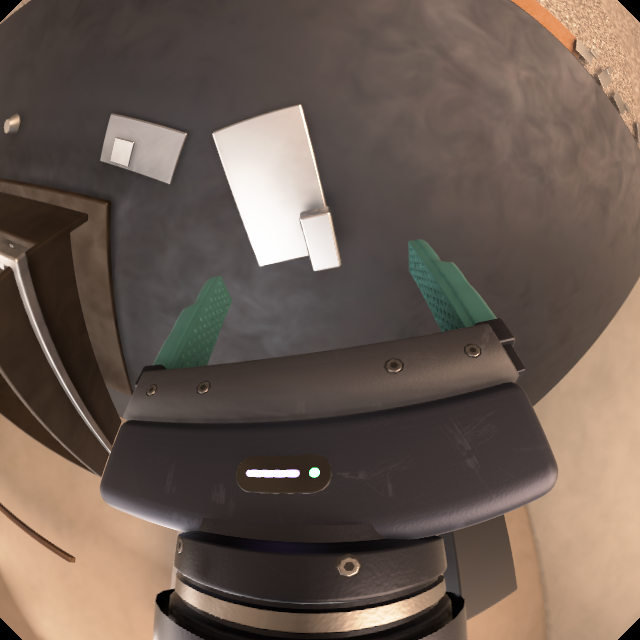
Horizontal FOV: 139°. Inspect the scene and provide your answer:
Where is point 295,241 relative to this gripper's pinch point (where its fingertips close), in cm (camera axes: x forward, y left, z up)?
(12.1, 2.3, 5.5)

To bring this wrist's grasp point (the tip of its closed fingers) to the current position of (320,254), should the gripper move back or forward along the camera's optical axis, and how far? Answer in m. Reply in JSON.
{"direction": "forward", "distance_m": 0.101}

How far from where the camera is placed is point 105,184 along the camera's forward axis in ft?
0.69

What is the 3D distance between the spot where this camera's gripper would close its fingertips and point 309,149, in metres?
0.14

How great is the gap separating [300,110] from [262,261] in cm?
16.6

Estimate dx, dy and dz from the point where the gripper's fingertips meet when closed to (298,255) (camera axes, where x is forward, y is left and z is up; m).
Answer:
(0.132, 0.020, 0.042)

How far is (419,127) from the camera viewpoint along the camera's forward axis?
19.4 cm

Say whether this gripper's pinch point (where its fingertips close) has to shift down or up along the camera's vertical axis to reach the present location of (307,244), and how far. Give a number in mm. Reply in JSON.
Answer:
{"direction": "up", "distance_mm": 44}

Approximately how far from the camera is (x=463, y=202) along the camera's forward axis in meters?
0.24

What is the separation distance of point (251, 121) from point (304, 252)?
0.15 meters

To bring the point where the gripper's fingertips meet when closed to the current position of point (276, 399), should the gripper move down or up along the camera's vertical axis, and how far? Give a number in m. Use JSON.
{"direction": "down", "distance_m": 0.047}

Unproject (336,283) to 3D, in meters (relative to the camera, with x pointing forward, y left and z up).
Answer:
(0.313, -0.020, 0.044)

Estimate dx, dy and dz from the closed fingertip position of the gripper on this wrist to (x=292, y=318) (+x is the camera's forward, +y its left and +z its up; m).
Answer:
(0.198, 0.033, -0.026)

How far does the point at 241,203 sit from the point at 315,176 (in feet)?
0.26

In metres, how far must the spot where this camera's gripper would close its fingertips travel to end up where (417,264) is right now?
0.06

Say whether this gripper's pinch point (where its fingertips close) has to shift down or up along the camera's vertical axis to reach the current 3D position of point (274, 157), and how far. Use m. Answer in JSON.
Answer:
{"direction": "up", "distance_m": 0.125}

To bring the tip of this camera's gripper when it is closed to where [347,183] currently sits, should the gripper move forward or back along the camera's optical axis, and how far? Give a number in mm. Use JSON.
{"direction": "forward", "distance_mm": 86}

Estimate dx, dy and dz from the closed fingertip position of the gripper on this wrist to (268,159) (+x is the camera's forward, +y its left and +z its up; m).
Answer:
(0.064, 0.045, 0.123)

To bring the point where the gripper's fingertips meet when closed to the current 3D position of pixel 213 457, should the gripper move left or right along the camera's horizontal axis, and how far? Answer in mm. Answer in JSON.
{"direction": "left", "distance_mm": 20}

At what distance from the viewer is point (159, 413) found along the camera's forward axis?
61 mm
